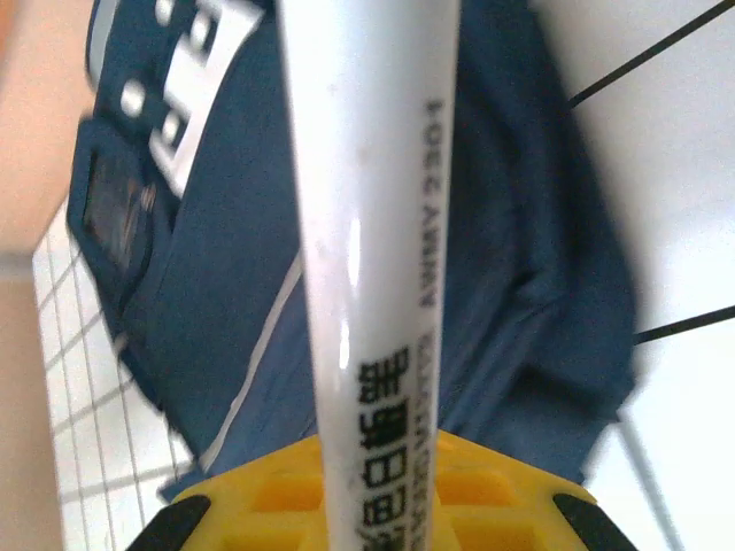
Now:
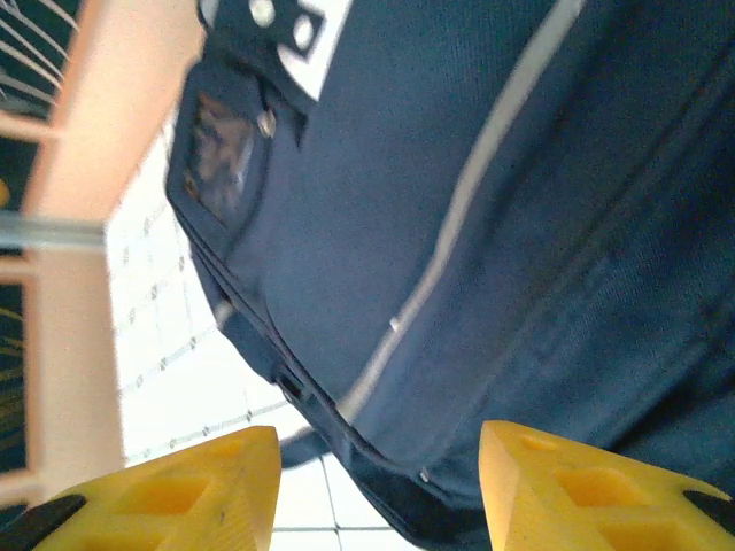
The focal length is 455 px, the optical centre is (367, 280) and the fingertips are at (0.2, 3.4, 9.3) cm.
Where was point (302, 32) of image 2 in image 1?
[170, 127]
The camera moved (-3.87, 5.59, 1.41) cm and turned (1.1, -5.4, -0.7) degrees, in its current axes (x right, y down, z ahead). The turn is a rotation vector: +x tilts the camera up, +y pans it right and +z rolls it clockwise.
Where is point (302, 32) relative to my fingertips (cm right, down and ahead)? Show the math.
Match in image 1: (170, 127)
Lens distortion: small
With the camera's turn undone = (170, 127) rotated by (-1.1, 5.4, 0.7) degrees = (222, 140)
Shift in y = 140 - 32 = 108 px
Pixels from centre = 140 - 280 = -140 px
Depth = (focal length · move down - pixels from centre · move ahead) / shift = (455 · 5.59 - (-140) · 1.41) / 108 = (2543.45 - (-197.4)) / 108 = 2740.85 / 108 = 25.4 cm
Right of the camera ≈ -3.6 cm
Down from the camera ≈ -14.0 cm
Offset = (right, down, depth) - fingertips = (-3.6, -14.0, 25.4) - (0.2, 3.4, 9.3) = (-3.8, -17.4, 16.1) cm
Would closing now pinch that exact spot? no
